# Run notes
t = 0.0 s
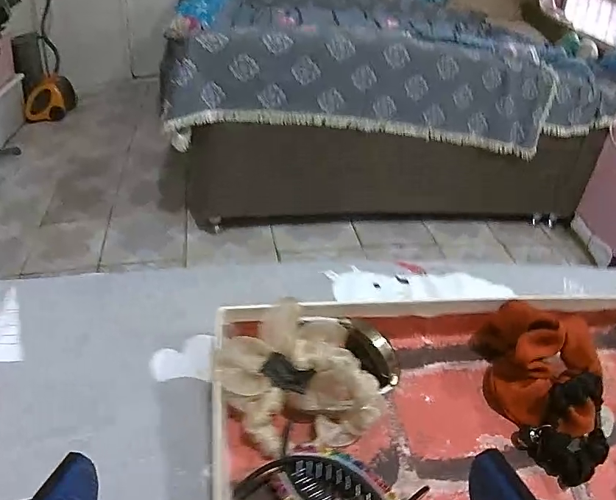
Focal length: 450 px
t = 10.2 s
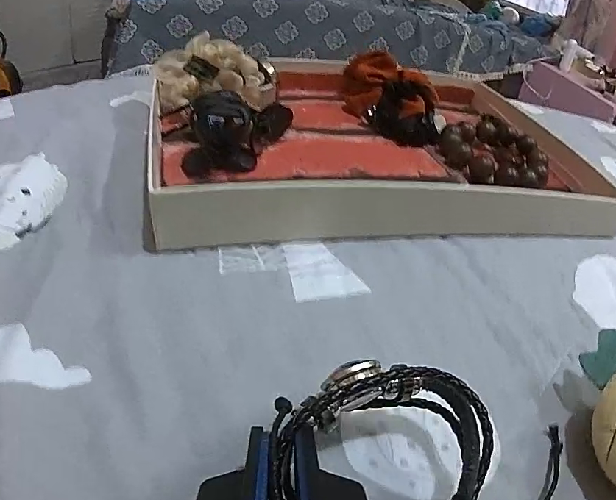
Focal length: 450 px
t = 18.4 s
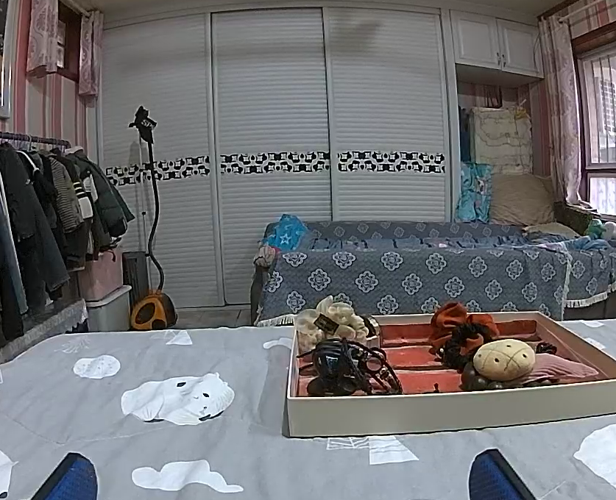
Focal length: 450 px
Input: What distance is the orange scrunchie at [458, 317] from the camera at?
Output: 51.8 cm.
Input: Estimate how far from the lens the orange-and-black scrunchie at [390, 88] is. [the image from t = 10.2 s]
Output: 36.3 cm.
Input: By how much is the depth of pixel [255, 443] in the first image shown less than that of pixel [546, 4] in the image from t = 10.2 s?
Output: 237.1 cm.
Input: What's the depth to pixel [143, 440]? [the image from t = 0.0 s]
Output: 21.8 cm.
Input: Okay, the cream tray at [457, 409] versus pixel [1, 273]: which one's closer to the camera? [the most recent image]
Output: The cream tray at [457, 409].
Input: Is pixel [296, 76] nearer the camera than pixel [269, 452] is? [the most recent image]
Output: No.
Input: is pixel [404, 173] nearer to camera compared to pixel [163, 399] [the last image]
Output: No.
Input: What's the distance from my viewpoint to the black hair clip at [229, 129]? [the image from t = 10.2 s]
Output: 26.7 cm.
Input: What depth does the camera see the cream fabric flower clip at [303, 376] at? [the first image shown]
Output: 22.0 cm.
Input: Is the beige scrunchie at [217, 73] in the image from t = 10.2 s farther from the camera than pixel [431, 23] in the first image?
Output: No.
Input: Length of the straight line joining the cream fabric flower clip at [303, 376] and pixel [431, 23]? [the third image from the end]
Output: 308.2 cm.
